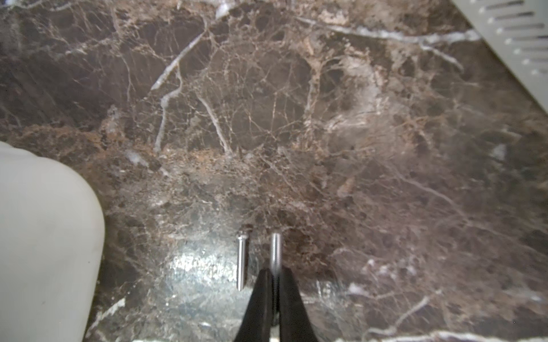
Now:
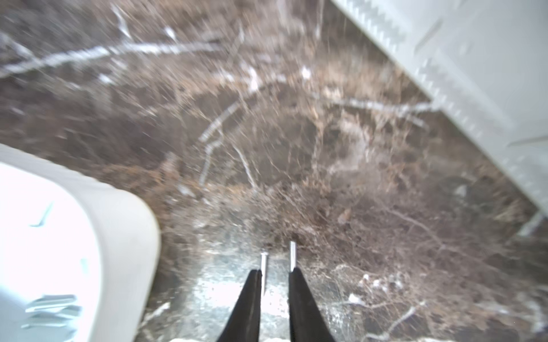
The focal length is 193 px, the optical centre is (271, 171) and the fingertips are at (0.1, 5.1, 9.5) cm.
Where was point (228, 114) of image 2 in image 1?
[188, 50]
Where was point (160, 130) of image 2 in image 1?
[96, 75]
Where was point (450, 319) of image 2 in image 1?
[471, 310]
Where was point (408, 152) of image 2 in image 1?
[434, 100]
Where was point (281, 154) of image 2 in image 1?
[263, 107]
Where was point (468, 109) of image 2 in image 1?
[522, 37]
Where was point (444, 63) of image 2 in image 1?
out of view
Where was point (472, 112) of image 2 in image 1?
[527, 42]
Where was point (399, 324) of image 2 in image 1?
[408, 316]
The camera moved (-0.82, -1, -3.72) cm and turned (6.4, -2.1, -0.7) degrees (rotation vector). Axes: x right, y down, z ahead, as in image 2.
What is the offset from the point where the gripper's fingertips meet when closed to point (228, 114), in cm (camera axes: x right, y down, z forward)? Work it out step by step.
Match in image 1: (188, 50)
Lens distortion: small
With the camera's turn undone = (188, 50) rotated by (-6.4, 2.1, 0.7) degrees = (202, 79)
Disparity in y = 79 - 114 = -35 px
Pixels from centre = 79 - 171 = -92 px
Depth = (focal length × move down - pixels from centre × move ahead) / disparity = (193 × (-1) - (-92) × (-3.72)) / (-35) = (-193 - 342.24) / (-35) = -535.24 / (-35) = 15.3 cm
Right of the camera ≈ -3.4 cm
Down from the camera ≈ -4.2 cm
Offset = (right, down, depth) - fingertips = (-3.4, -4.2, 15.3) - (0.1, 5.1, 9.5) = (-3.5, -9.3, 5.8) cm
Between the fingers? no
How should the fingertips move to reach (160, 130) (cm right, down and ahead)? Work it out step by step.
Match in image 1: (96, 75)
Lens distortion: small
With the camera's turn undone = (96, 75) rotated by (-6.4, 2.1, 0.7) degrees = (117, 101)
Disparity in x = 117 - 160 = -43 px
Pixels from centre = 117 - 271 = -154 px
Depth = (focal length × move right - pixels from centre × move ahead) / disparity = (193 × (-0.82) - (-154) × (-3.72)) / (-43) = (-158.26 - 572.88) / (-43) = -731.14 / (-43) = 17.0 cm
Right of the camera ≈ -9.8 cm
Down from the camera ≈ -3.4 cm
Offset = (right, down, depth) - fingertips = (-9.8, -3.4, 17.0) - (0.1, 5.1, 9.5) = (-9.9, -8.5, 7.5) cm
Between the fingers? no
